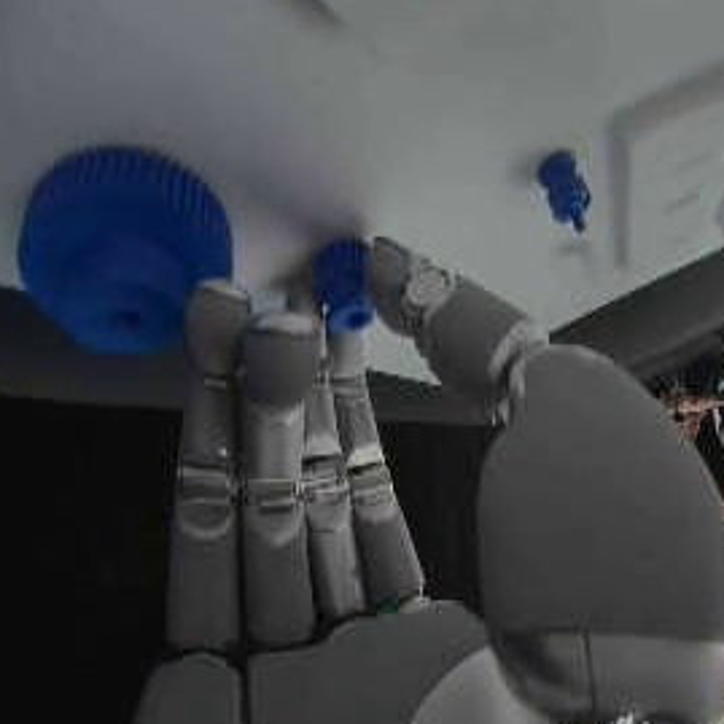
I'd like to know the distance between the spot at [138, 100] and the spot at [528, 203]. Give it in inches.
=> 4.8 inches
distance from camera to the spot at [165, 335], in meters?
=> 0.104 meters
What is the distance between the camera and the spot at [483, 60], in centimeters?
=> 7.3 centimeters
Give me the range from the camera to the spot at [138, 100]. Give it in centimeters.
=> 6.6 centimeters
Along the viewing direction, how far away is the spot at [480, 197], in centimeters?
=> 11.5 centimeters
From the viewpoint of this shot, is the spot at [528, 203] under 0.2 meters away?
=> Yes
